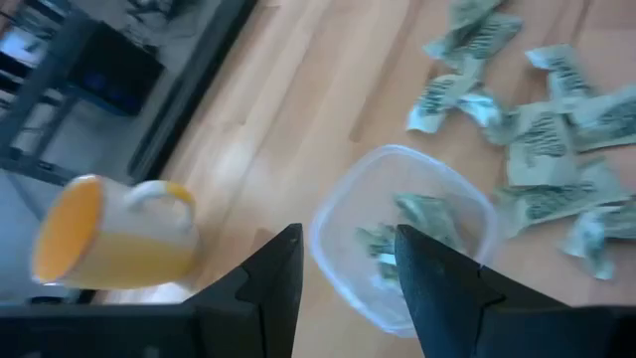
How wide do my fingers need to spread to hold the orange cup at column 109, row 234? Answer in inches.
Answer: 3.3 in.
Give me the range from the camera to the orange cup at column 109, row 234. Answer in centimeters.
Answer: 22.4 cm.
